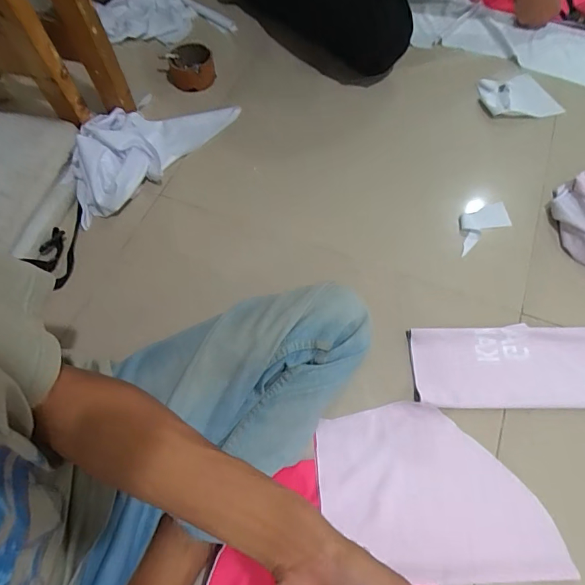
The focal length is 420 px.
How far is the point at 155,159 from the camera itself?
0.70 meters

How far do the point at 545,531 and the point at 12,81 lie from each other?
44.16 inches

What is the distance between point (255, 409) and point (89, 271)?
36.7 cm

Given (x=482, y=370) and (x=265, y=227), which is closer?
(x=482, y=370)

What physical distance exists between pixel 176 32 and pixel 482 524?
1.04 m

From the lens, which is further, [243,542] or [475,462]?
[475,462]

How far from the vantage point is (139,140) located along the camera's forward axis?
71.4cm

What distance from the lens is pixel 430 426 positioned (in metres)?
0.52

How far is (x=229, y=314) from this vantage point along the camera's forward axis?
19.50 inches

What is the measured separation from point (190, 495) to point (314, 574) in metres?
0.10

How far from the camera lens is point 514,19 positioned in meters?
0.91

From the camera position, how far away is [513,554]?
18.26 inches

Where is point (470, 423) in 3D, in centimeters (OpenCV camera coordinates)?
(23.1, 17.0, 54.2)

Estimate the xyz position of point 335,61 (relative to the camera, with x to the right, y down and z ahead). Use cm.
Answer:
(8.2, -44.6, 80.8)

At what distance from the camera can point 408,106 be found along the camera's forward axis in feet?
2.62

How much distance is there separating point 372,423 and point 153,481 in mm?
295

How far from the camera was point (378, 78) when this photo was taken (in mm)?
825

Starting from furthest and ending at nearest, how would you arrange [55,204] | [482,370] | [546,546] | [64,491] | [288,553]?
[55,204], [482,370], [546,546], [64,491], [288,553]

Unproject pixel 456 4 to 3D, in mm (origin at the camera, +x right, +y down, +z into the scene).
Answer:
(367, -641, 933)

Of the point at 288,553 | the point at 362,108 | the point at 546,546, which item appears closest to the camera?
the point at 288,553

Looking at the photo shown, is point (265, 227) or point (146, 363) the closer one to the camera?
point (146, 363)

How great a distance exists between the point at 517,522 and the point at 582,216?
45.8cm

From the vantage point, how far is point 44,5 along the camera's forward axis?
1.997 ft
